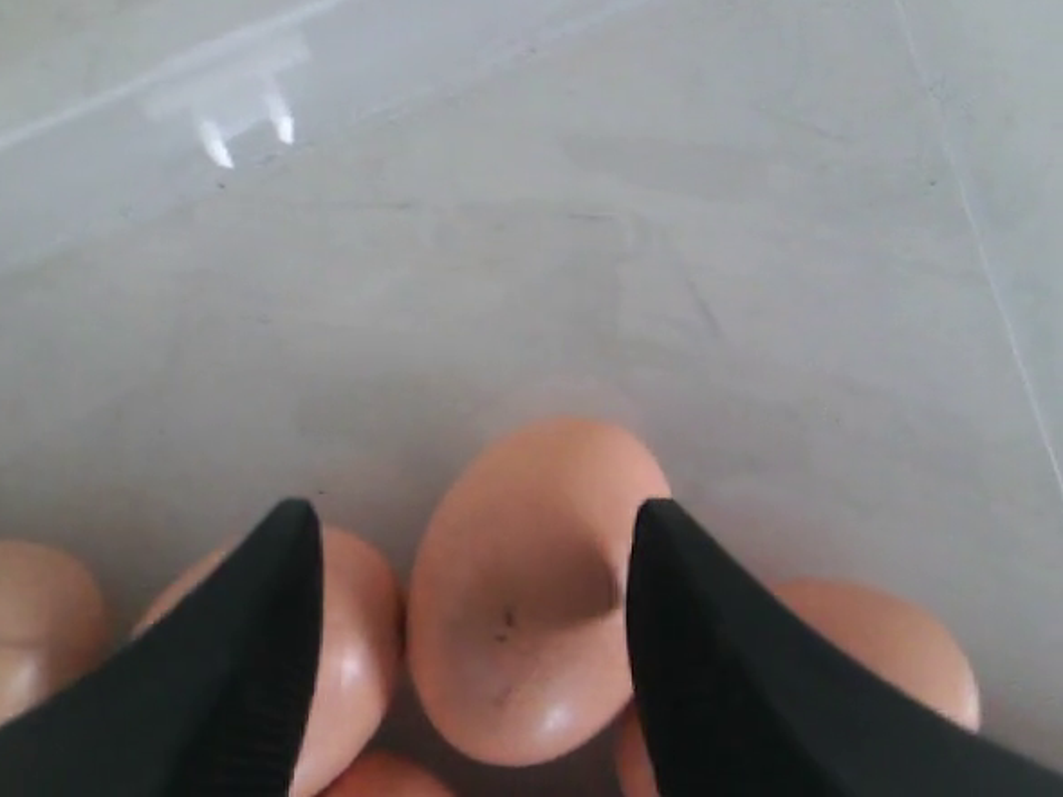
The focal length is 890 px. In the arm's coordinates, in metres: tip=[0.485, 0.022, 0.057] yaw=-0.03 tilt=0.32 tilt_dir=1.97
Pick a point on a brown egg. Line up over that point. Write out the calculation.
Brown egg: pixel (518, 669)
Where the gripper would land: (488, 537)
Offset right in the image ≈ 0.006 m
Offset up in the image ≈ -0.018 m
Image right, in the arm's axes = (cos(yaw), sin(yaw)) = (cos(-0.03), sin(-0.03)) = (1.000, -0.030)
Image up, in the arm's axes = (-sin(yaw), cos(yaw)) = (0.030, 1.000)
Move = offset right * image right + offset up * image up = 0.006 * (1.000, -0.030) + (-0.018) * (0.030, 1.000) = (0.005, -0.018) m
Goal = tip + move = (0.485, 0.022) + (0.005, -0.018) = (0.490, 0.004) m
Distance to move = sqrt(0.005^2 + (-0.018)^2) = 0.019 m
Already lined up (within 0.02 m)? 0.019 < 0.02, so yes
